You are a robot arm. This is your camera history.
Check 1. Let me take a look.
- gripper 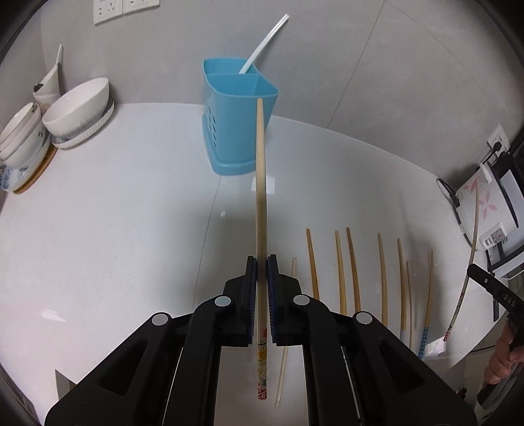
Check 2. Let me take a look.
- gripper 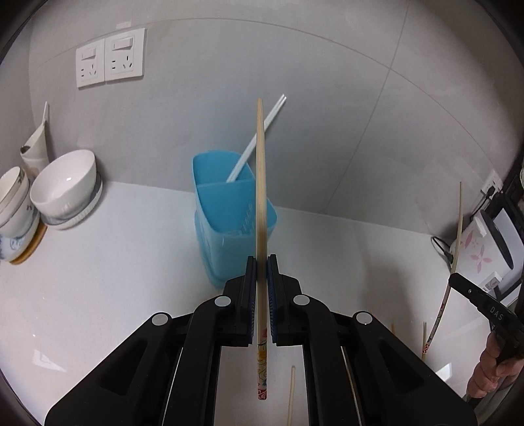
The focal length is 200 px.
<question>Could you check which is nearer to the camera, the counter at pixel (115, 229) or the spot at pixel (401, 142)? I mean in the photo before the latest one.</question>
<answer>counter at pixel (115, 229)</answer>
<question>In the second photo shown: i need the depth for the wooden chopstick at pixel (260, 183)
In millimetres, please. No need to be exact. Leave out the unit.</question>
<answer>124</answer>
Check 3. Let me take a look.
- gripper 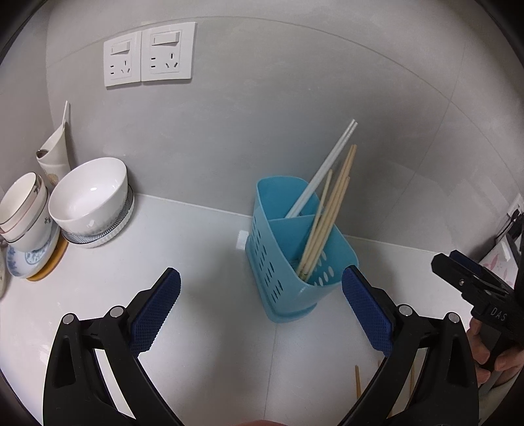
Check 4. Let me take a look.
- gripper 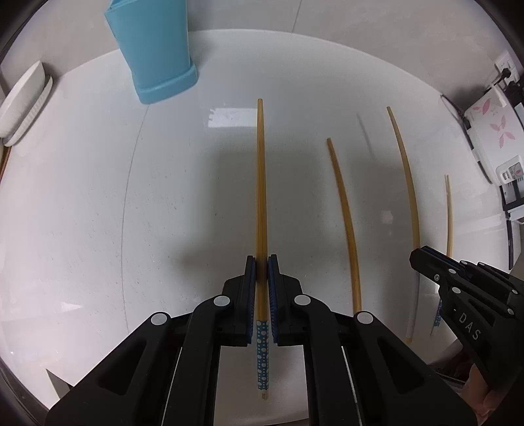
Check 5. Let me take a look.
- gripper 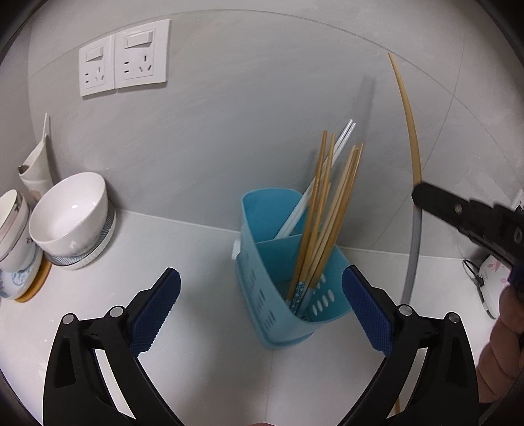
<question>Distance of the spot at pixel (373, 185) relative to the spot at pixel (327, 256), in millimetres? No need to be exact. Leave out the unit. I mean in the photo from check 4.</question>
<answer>95</answer>
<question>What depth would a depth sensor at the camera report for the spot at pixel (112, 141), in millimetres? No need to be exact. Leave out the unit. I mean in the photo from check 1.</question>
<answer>294</answer>
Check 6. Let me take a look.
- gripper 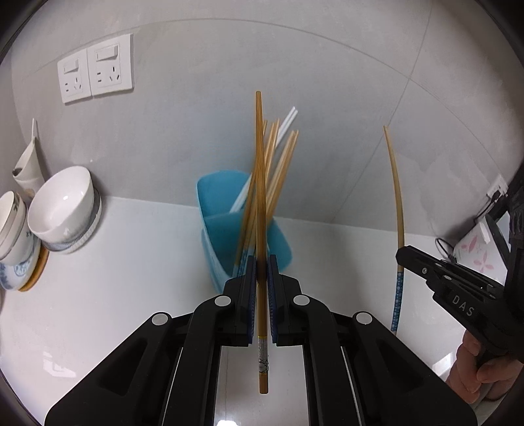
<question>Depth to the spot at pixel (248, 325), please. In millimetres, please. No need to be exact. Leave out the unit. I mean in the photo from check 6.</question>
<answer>71</answer>
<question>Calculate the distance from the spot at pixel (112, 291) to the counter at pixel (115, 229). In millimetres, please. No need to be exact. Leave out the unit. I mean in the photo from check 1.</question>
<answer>84</answer>
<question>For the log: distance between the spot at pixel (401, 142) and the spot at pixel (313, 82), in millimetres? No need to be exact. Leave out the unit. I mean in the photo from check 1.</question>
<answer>279</answer>
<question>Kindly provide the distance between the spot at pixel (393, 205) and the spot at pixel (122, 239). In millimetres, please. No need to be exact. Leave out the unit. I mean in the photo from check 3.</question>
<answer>507</answer>
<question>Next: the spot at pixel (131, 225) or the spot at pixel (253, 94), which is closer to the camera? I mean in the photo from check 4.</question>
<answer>spot at pixel (131, 225)</answer>
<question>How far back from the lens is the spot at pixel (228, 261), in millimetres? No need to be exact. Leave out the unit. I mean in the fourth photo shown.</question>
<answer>157</answer>
